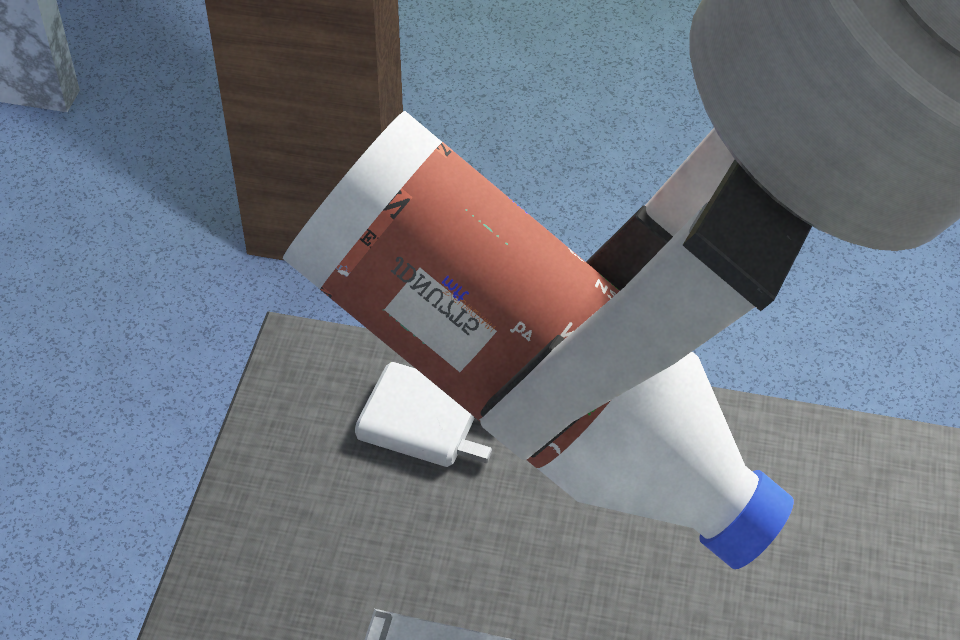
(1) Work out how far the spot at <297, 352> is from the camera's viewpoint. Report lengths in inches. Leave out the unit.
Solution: 29.0
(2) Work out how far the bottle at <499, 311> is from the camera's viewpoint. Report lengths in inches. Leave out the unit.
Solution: 17.7
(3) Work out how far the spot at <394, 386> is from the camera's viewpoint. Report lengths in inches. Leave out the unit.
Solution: 27.8
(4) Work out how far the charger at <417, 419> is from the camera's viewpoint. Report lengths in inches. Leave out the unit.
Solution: 27.3
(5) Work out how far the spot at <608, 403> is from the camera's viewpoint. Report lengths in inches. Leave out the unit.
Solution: 17.8
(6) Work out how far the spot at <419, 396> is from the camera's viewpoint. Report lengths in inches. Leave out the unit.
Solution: 27.7
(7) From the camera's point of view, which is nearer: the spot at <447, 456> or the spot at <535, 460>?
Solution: spot at <535, 460>
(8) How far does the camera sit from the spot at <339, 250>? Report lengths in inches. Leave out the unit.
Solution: 17.8
